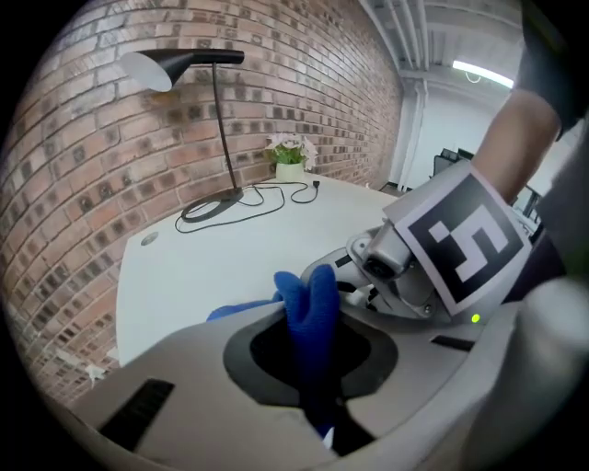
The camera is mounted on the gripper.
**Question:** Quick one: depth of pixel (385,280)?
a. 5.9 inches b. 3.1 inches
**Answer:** b

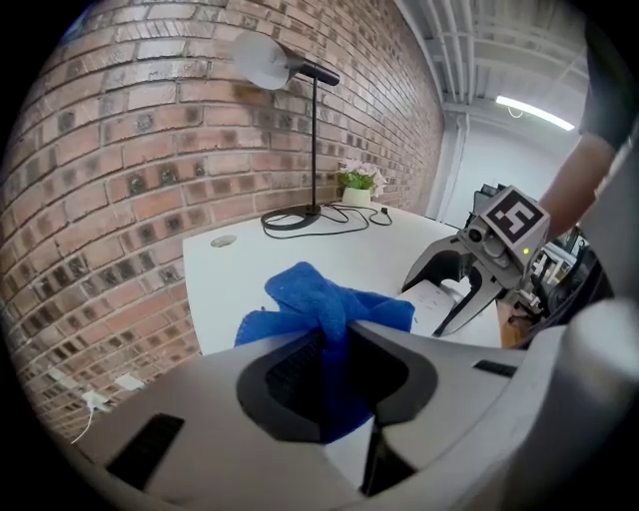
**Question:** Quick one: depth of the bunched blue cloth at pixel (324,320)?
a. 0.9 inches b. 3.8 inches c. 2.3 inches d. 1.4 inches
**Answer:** b

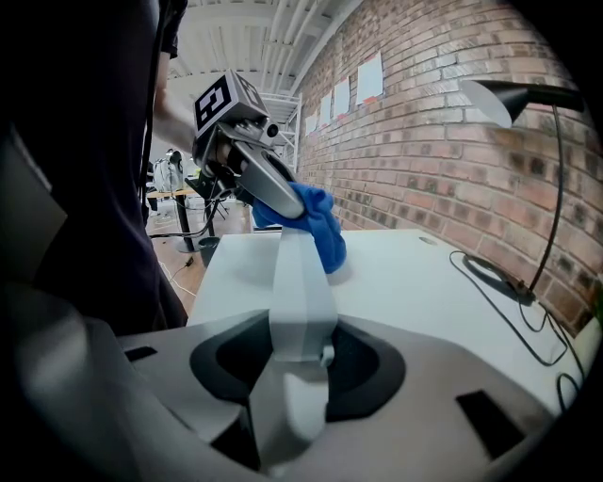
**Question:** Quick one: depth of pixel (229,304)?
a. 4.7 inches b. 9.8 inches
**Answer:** a

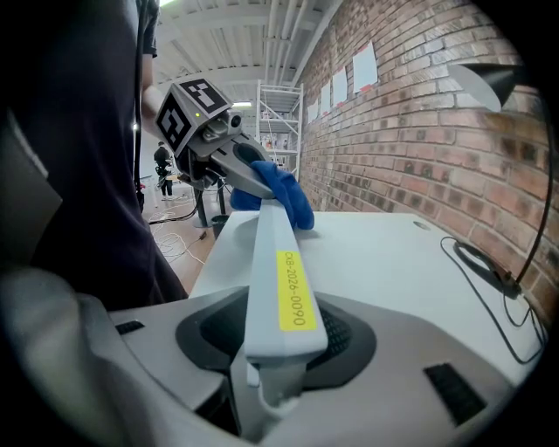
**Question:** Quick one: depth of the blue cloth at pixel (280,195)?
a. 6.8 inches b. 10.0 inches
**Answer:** a

